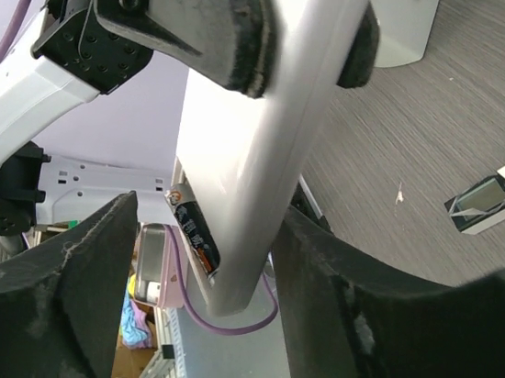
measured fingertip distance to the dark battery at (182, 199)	8 millimeters
